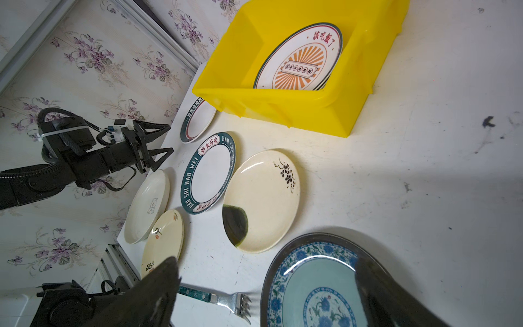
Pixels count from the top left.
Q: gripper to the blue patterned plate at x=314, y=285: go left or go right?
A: right
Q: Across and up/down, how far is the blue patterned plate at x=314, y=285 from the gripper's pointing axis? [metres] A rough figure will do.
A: right 0.06 metres, down 0.12 metres
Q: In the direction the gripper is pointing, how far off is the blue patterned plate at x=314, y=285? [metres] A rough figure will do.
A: 0.06 metres
